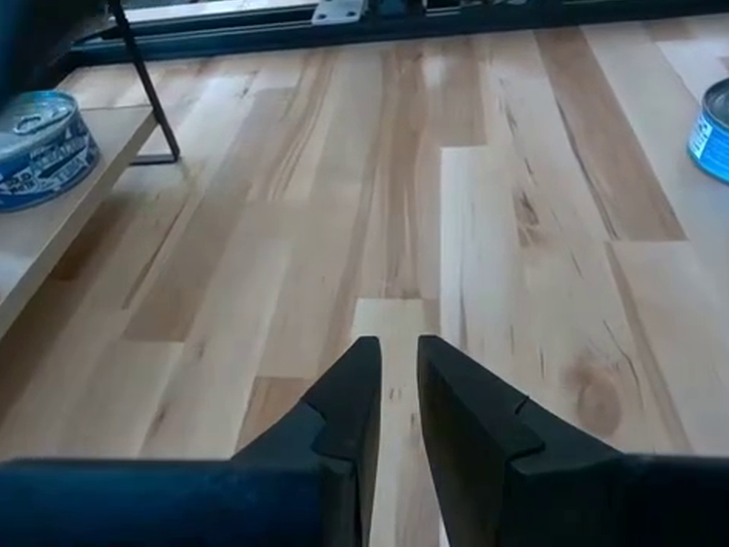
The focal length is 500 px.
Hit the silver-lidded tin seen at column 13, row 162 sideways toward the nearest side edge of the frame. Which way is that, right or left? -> Left.
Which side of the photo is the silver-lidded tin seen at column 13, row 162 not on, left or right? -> Right.
